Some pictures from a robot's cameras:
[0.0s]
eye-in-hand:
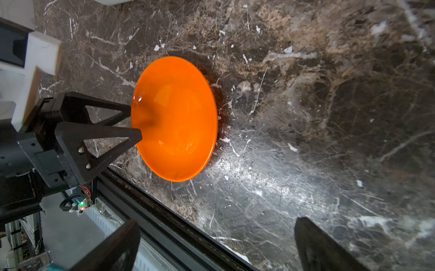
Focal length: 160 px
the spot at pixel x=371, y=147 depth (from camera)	12.8 cm
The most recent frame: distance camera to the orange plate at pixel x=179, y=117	22.0 cm
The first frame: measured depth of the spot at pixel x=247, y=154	18.0 cm
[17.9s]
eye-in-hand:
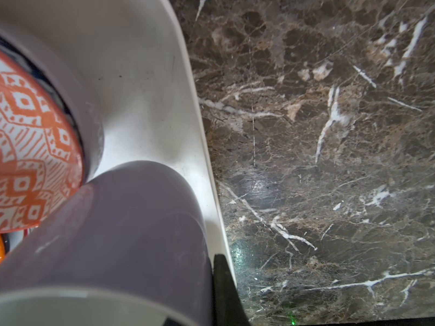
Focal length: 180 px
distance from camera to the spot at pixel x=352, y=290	30.2 cm
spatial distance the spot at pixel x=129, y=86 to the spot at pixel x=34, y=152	8.5 cm
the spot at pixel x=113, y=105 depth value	15.5 cm
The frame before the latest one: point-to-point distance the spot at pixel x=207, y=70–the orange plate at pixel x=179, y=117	6.9 cm
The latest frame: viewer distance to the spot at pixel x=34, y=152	12.8 cm
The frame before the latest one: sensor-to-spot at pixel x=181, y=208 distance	24.1 cm
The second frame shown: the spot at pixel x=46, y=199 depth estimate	11.8 cm
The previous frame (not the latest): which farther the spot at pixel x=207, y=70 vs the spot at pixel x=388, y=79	the spot at pixel x=207, y=70
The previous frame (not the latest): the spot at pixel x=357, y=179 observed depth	13.5 cm
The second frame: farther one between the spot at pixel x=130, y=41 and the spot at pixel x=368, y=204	the spot at pixel x=368, y=204
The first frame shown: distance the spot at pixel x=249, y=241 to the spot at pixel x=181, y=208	10.6 cm
